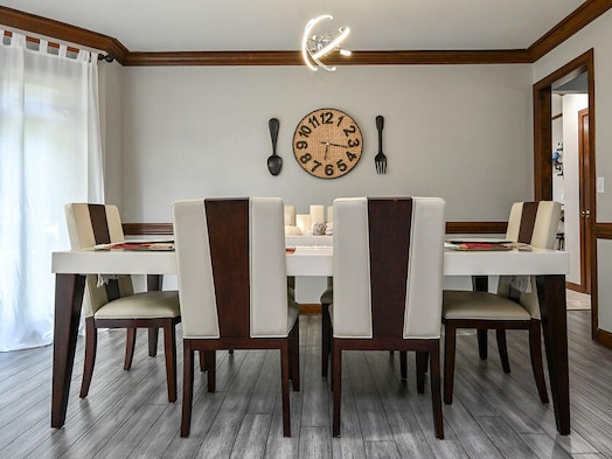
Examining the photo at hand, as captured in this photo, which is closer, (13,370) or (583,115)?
(13,370)

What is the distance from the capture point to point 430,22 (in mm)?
3389

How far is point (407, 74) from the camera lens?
404 cm

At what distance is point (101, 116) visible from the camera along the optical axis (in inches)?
149

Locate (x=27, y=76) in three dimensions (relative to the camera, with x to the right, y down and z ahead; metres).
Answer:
(-2.06, -1.13, 3.26)

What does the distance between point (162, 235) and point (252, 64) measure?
180 cm

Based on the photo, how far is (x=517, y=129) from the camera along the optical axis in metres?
4.03

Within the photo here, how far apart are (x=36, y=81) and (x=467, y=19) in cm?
330

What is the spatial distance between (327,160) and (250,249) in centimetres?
255

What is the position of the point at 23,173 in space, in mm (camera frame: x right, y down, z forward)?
(-2021, -402, 3162)

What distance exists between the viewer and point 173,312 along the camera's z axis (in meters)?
2.05

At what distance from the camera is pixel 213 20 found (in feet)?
11.0

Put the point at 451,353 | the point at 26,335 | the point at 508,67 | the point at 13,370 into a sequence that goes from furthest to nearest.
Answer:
the point at 508,67
the point at 26,335
the point at 13,370
the point at 451,353

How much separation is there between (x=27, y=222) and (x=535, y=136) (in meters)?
4.28

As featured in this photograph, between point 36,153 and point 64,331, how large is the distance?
1985 millimetres

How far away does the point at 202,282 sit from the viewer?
168 cm

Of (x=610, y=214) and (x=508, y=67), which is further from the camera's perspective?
(x=508, y=67)

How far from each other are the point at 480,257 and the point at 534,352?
724 millimetres

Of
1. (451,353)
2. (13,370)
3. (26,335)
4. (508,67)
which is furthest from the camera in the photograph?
(508,67)

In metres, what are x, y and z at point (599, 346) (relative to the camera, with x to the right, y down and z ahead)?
(2.01, 0.80, 2.93)

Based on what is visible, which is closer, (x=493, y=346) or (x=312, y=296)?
(x=493, y=346)

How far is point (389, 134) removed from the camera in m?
4.05

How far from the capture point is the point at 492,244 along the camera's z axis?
1945mm
